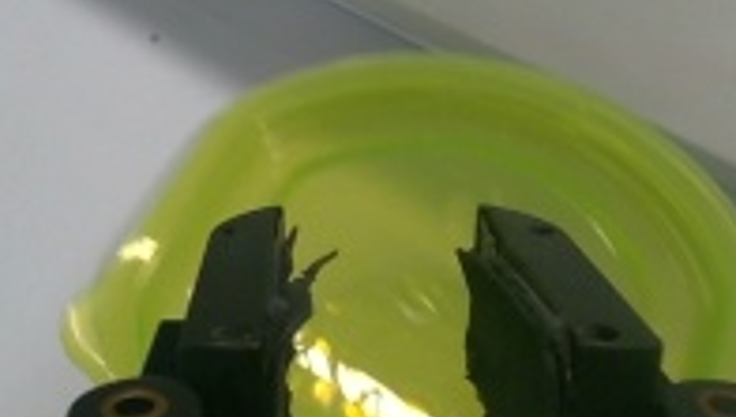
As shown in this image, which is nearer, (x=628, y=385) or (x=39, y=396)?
(x=628, y=385)

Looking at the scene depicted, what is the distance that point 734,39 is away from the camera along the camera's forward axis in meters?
0.224

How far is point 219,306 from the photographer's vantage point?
8.1 cm

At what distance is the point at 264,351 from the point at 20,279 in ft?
0.531

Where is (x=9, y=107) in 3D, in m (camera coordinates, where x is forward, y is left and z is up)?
(0.249, 0.113, 0.032)

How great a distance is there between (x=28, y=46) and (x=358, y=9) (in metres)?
0.110

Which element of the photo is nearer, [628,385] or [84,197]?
[628,385]

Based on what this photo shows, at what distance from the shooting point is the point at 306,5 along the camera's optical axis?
265 millimetres

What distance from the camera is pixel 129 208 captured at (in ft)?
0.737

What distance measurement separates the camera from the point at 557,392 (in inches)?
3.04

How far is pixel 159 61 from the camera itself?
256 mm

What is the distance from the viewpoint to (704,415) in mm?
71

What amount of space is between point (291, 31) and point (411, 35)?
1.56 inches

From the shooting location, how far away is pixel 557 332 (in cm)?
7.9

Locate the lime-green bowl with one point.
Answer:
(644, 246)

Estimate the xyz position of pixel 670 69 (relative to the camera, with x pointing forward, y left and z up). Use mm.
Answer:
(219, -78, 36)
